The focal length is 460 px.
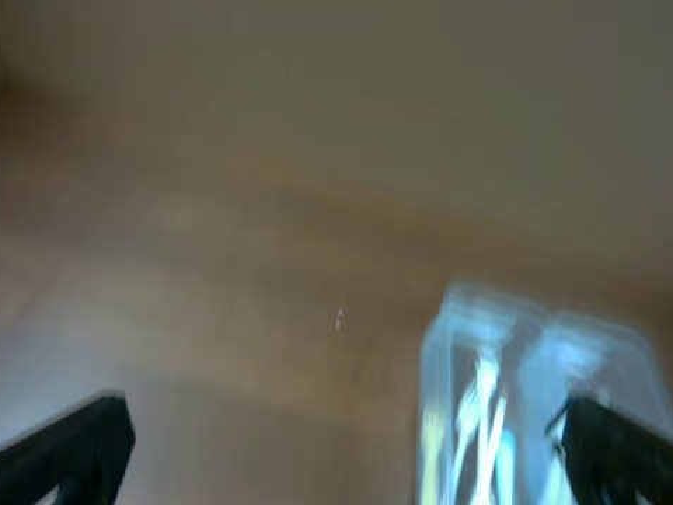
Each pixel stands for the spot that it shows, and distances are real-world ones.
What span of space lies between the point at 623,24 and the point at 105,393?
687 millimetres

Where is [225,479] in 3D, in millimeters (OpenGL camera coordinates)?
(-106, -215, -433)

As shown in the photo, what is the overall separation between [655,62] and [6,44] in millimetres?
881

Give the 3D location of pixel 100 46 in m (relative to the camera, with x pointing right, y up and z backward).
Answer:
(-0.335, 0.292, -0.653)

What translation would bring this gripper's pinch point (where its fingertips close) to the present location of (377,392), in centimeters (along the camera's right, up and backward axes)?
(4.6, -12.6, -42.6)

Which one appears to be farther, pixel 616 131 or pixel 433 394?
pixel 616 131

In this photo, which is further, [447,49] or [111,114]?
[111,114]

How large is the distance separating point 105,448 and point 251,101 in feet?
2.130

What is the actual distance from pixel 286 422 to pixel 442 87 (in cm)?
46.2

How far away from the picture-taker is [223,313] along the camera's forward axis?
53.9cm

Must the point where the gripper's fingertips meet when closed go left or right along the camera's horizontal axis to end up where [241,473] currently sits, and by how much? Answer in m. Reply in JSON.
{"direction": "left", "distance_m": 0.093}

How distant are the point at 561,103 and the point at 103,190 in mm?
617

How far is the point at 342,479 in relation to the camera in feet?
1.493

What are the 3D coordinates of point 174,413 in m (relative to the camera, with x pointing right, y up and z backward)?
(-0.162, -0.161, -0.459)

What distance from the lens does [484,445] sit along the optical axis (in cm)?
50.8

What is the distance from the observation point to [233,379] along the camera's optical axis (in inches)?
19.42

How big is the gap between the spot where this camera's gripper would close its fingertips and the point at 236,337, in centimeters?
44.8

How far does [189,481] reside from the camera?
1.394 feet

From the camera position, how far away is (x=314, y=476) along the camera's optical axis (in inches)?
17.77

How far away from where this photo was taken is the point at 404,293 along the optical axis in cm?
61.7

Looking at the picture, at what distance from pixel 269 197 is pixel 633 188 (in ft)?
1.777

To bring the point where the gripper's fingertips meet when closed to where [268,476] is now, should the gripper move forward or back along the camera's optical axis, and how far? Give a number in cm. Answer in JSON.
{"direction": "forward", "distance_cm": 34.7}

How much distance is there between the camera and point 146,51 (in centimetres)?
64.5

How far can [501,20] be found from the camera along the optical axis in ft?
1.732

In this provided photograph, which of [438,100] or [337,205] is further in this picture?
[337,205]

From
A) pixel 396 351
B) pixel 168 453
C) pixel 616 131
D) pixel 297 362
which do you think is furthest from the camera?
pixel 616 131

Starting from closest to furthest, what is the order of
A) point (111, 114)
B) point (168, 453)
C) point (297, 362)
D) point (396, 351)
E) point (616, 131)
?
point (168, 453) < point (297, 362) < point (396, 351) < point (616, 131) < point (111, 114)
